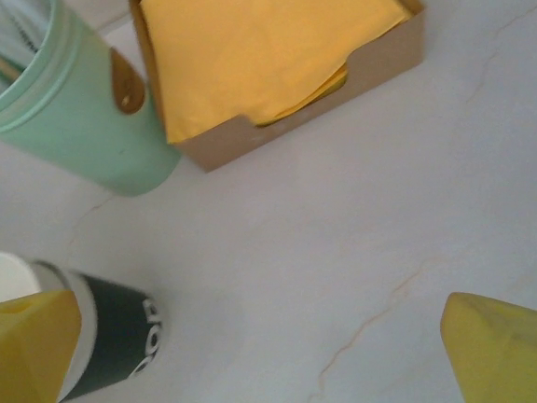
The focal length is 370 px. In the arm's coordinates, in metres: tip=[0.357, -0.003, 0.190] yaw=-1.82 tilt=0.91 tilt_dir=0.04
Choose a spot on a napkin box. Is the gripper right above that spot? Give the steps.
Napkin box: pixel (267, 39)
Where the gripper would land: (346, 323)
Gap right in the image ~ -0.042 m
Gap up in the image ~ 0.222 m
Image right, in the arm's axes = (cos(yaw), sin(yaw)) = (cos(-1.82), sin(-1.82)) = (-0.247, -0.969)
Image up, in the arm's axes = (-sin(yaw), cos(yaw)) = (0.969, -0.247)
Move = gap right * image right + gap up * image up = -0.042 * (-0.247, -0.969) + 0.222 * (0.969, -0.247) = (0.225, -0.014) m
New position = tip + move = (0.357, -0.003) + (0.225, -0.014) = (0.582, -0.017) m
Length of the move = sqrt(0.225**2 + (-0.014)**2) = 0.225 m
Lined up (within 0.02 m)? 0.225 >= 0.02, so no
